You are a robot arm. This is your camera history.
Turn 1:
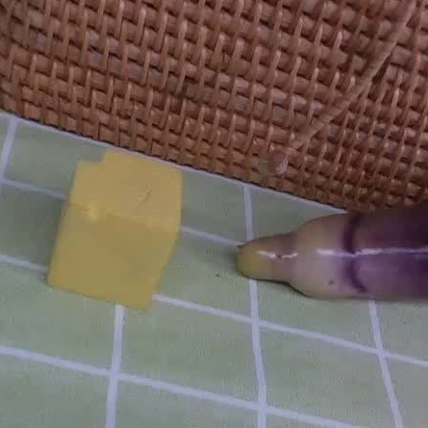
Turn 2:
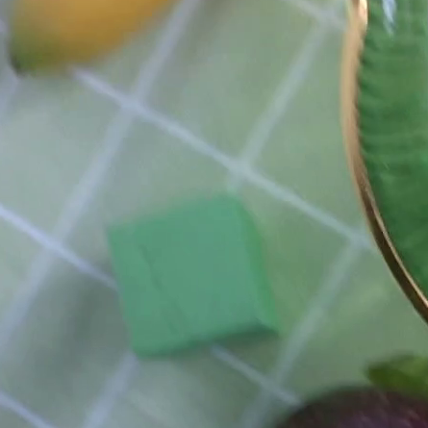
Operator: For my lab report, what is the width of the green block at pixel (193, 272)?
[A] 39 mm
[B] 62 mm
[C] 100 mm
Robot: [A] 39 mm
